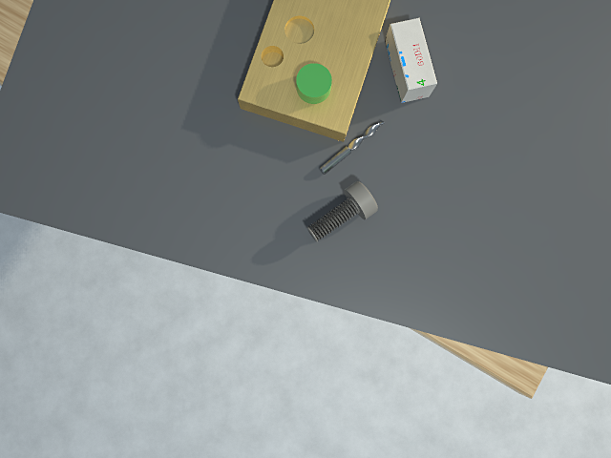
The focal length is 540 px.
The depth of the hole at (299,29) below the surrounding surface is 5 mm.
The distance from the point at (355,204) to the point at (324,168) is 45 mm.
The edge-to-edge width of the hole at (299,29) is 25 mm.
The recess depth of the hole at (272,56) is 12 mm.
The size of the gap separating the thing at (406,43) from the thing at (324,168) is 25 mm.
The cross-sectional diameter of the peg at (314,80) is 29 mm.
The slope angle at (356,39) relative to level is 0 degrees.
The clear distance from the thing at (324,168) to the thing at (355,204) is 23 mm.
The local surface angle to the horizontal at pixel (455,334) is 0 degrees.
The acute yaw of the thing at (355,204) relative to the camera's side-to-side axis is 35 degrees.
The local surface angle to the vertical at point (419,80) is 89 degrees.
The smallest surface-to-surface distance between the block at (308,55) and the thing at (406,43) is 6 mm.
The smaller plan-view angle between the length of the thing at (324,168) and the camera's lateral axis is 40 degrees.
